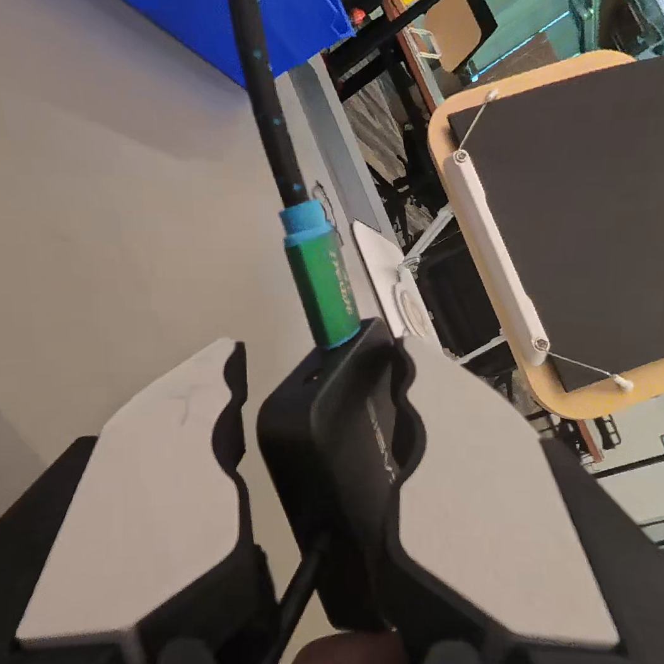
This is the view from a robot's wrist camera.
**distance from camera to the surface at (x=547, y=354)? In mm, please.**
456 mm.

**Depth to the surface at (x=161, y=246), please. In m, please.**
0.276 m.

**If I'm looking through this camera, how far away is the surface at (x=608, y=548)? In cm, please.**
7.0 cm.

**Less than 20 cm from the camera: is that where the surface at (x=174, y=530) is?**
Yes.

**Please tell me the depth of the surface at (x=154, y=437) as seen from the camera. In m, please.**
0.090 m.

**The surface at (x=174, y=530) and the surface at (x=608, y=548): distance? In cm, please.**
6.3 cm.

